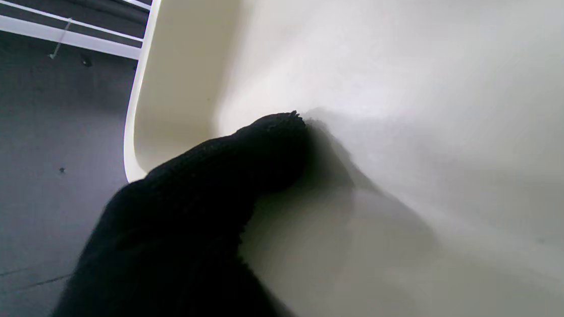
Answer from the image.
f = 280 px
Query: which one is more distant the point at 38,4 or the point at 2,264
Result: the point at 38,4
Query: What's the z-distance of the point at 11,86 from the camera (m)?
Result: around 2.56 m
Query: what is distance of the point at 12,153 to the camera
I need it in m.
Result: around 2.43 m
Query: What is the direct line distance between the point at 94,173 and the point at 38,4 (m)?
Result: around 1.73 m
Query: Looking at this photo, what's the depth of the point at 20,21 (m)?
Result: around 2.58 m
Query: In this image, is the point at 94,173 over 5 m away from the camera? Write 1 for yes and 0 for no.
Result: 0
Query: From the camera, how far is the point at 47,74 (m)?
Result: around 2.79 m
